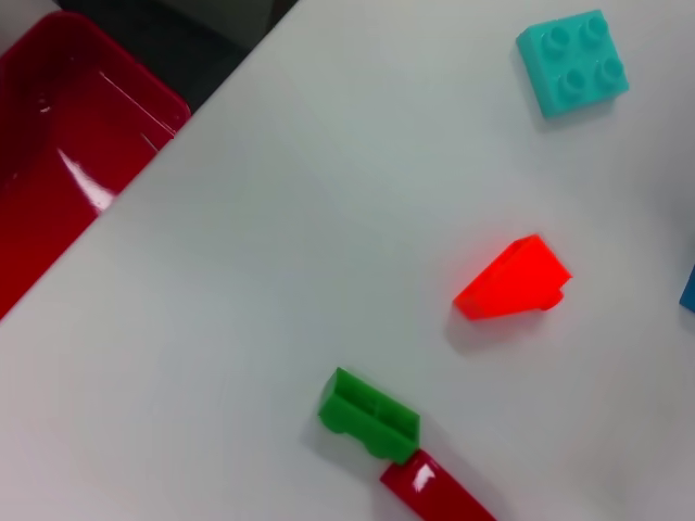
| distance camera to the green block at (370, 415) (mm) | 197 |
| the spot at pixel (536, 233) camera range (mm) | 233 |
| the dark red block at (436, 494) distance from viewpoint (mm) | 204 |
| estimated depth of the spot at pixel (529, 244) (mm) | 217 |
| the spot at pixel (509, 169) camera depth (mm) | 234 |
